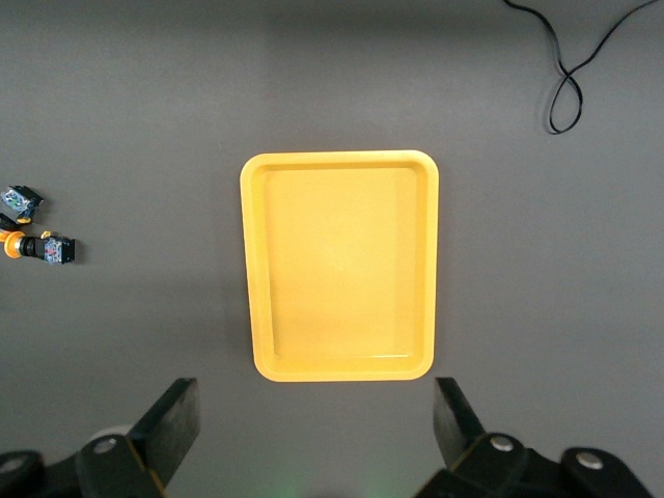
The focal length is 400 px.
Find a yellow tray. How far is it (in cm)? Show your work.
Location: (342, 223)
Endpoints: (338, 153), (342, 380)
Size in the image = √((342 − 338)² + (380 − 153)²) = 227 px
Actual size ≈ 32.9 cm
Distance from the camera = focal length × actual size / size in the image = 400 × 32.9 / 227 = 58.0 cm
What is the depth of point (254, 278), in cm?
57.3
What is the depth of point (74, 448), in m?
0.669
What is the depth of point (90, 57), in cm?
53.7
